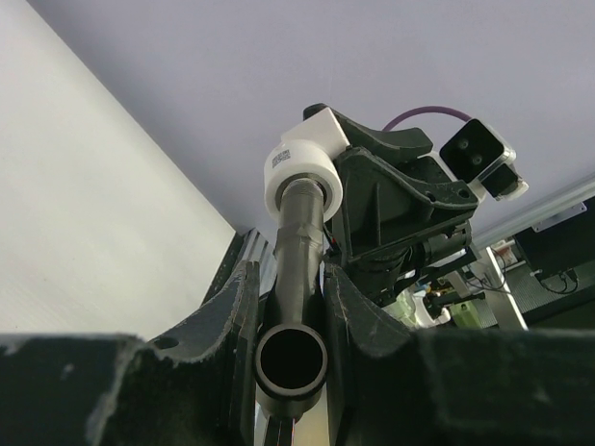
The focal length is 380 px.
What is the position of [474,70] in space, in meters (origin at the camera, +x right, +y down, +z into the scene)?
(0.316, -0.273, 0.667)

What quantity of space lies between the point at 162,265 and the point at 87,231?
0.393 ft

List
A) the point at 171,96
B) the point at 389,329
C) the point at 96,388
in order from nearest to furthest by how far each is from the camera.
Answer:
the point at 96,388 < the point at 389,329 < the point at 171,96

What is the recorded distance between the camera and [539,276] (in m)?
0.86

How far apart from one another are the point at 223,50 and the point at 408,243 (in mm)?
581

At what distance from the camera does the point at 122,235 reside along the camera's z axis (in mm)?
539

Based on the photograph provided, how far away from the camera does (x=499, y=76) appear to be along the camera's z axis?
2.190ft

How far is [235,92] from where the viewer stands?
724 millimetres

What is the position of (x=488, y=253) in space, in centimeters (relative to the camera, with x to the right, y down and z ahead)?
(47.7, 7.6, 93.4)

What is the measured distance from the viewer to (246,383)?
0.09 m

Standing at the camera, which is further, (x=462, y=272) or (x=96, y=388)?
(x=462, y=272)

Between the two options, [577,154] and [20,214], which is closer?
[20,214]

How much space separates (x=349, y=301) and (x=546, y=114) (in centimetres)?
77.5

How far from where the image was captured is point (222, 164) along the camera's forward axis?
79.8 cm

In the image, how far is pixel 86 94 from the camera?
0.62 metres

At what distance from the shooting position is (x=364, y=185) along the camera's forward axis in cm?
21.0

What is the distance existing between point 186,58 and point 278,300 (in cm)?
69.9

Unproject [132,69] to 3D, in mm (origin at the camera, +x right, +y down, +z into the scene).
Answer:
(-316, -293, 719)

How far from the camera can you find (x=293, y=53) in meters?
0.68

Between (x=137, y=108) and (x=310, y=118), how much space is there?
662 millimetres

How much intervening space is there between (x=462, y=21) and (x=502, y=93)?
0.15 metres

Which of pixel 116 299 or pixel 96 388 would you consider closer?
pixel 96 388

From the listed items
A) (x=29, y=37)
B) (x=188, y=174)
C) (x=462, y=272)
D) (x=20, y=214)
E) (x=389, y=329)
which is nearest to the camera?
(x=389, y=329)
